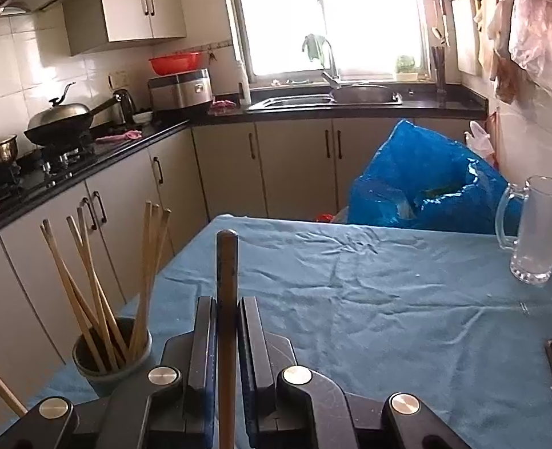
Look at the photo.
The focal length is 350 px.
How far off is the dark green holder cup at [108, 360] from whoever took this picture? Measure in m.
0.317 meters
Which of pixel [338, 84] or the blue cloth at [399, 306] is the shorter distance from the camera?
The blue cloth at [399, 306]
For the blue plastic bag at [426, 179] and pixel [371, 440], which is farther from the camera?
The blue plastic bag at [426, 179]
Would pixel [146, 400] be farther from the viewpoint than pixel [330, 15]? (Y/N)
N
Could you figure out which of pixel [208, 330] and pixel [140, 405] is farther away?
Pixel [208, 330]
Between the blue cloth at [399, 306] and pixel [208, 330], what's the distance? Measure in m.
0.420 meters
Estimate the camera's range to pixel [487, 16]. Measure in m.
0.818 meters
